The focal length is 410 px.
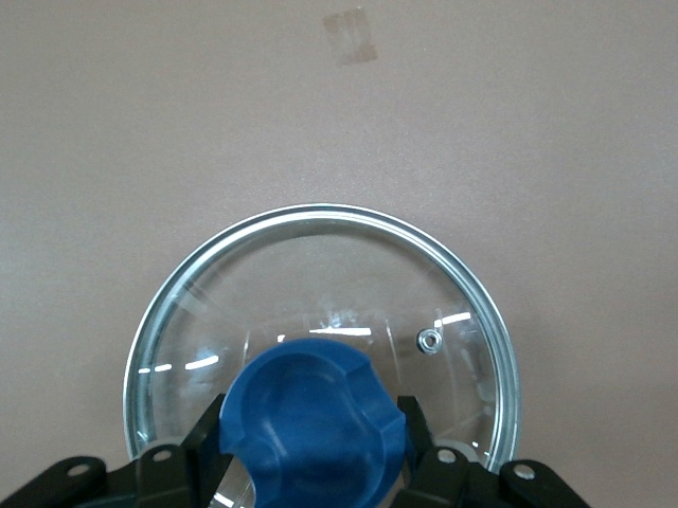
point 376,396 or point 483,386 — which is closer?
point 376,396

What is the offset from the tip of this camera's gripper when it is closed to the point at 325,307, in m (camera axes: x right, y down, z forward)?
(0.002, -0.038, 0.038)

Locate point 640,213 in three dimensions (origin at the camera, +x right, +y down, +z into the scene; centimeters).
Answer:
(15.2, -2.3, 20.7)

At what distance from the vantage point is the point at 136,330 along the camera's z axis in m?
0.204

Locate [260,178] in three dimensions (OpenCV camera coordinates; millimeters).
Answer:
(-42, -41, 208)

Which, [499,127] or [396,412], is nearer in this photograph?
[396,412]

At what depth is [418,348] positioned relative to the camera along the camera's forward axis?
7.87 inches

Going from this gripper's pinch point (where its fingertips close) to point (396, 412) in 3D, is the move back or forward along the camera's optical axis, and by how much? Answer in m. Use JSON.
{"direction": "back", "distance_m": 0.032}

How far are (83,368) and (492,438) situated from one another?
0.657 feet

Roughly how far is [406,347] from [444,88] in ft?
0.437

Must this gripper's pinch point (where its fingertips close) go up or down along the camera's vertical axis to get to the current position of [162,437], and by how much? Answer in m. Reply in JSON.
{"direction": "down", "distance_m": 0.024}

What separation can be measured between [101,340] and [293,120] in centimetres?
14.7

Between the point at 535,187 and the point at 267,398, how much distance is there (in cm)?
16.5

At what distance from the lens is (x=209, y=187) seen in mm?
207

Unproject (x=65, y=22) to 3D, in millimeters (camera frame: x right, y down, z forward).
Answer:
(-144, -122, 211)

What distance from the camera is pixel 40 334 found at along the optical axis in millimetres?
204

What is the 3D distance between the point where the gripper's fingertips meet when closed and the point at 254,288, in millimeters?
70

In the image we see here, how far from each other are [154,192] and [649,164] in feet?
0.832

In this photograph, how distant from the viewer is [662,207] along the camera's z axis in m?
0.208

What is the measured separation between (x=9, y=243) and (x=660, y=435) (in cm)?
34.0

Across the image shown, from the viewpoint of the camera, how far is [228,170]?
0.208m

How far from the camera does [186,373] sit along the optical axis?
20.0 centimetres

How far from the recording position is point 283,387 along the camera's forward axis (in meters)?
0.136

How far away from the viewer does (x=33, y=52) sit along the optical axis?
210 millimetres
